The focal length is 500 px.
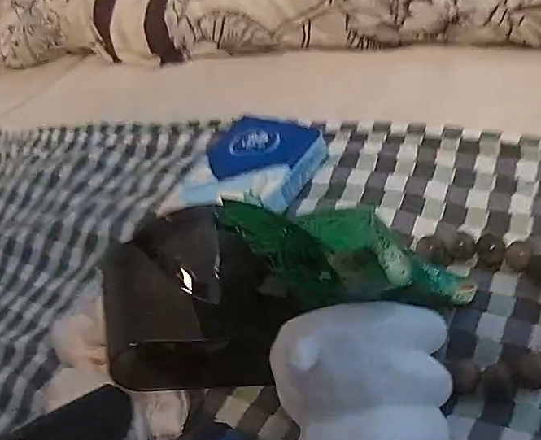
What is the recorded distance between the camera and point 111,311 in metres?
0.157

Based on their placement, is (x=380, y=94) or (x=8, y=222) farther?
(x=8, y=222)

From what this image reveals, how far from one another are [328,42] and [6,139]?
1.046 feet

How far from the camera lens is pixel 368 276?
134 mm

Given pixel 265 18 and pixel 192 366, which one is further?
pixel 265 18

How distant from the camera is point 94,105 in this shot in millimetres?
443

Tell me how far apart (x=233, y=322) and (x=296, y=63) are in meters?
0.251

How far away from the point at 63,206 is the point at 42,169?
2.75 inches

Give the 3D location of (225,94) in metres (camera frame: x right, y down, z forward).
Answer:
(-0.035, -0.090, 0.358)

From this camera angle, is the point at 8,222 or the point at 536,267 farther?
the point at 8,222

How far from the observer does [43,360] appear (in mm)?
221

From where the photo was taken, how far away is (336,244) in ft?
0.464

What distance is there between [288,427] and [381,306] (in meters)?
0.057

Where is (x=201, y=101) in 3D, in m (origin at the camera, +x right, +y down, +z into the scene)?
(-0.053, -0.087, 0.362)

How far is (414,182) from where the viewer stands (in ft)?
0.711

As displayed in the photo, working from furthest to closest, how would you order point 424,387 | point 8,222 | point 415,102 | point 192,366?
point 8,222
point 415,102
point 192,366
point 424,387

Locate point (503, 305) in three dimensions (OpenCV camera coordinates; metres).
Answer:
(0.081, 0.029, 0.161)

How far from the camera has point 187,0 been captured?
0.409 m

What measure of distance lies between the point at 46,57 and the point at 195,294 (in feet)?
2.045

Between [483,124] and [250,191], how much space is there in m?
0.124

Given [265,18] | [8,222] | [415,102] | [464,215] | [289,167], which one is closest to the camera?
[464,215]

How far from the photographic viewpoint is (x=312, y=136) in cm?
23.6

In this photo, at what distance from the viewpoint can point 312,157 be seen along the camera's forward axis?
0.237 metres
